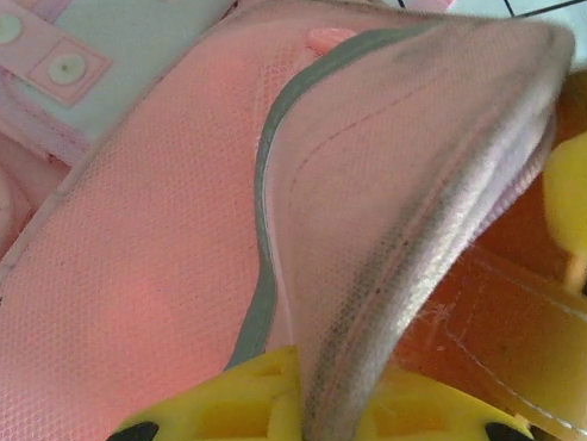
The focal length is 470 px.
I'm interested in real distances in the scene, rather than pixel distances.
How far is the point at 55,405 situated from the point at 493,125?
14.7 centimetres

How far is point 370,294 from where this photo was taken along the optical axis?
0.218ft

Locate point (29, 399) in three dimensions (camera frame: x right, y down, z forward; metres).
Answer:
(-0.080, 0.054, 0.146)

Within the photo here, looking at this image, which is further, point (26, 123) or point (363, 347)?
point (26, 123)

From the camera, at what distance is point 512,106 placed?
0.225 ft

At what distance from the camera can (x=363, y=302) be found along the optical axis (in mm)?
67

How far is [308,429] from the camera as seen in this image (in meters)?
0.065

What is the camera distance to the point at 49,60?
0.188 meters

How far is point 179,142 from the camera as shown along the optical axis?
164 millimetres

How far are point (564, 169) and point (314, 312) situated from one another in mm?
43

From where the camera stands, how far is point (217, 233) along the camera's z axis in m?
0.158

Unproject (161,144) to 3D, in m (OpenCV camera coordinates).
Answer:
(-0.046, -0.026, 0.164)

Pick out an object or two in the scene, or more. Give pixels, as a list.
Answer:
- book (518, 318)

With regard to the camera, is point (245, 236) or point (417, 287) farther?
point (245, 236)

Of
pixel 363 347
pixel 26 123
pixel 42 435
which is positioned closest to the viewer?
pixel 363 347

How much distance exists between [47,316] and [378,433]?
0.403 feet

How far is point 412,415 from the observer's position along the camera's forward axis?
0.068m

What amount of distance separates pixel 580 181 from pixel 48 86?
7.44 inches
